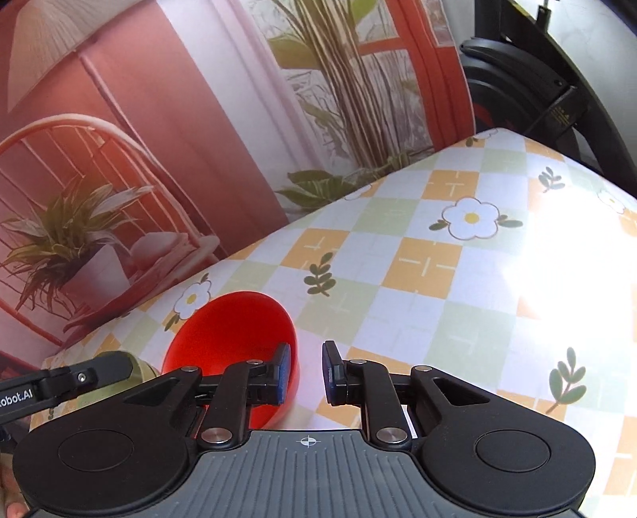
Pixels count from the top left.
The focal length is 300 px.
- Please give distance of the spot at pixel (x=431, y=117) from the spot at pixel (x=434, y=191). Answer in cm.
- 23.9 cm
- Relative to the camera, is the spot at pixel (x=338, y=49) nearer than the spot at pixel (x=431, y=117)? Return a boolean.
- true
- If you stretched a string from the spot at pixel (x=554, y=338) straight to the spot at pixel (x=338, y=49), how long would it be, in cm?
- 41.6 cm
- What's the as-the-crow-flies distance from the spot at pixel (x=180, y=115) to the spot at pixel (x=92, y=138), in cm?
- 12.3 cm
- Is the distance from the camera to the spot at pixel (x=434, y=191) greater than the distance to the spot at pixel (x=554, y=338)? Return a boolean.
- true
- Compute the depth of the spot at pixel (x=92, y=138) in camera coordinates. Answer in cm.
- 27.7 cm
- What's the camera depth reading for the spot at pixel (x=180, y=115), in cm?
- 31.7 cm
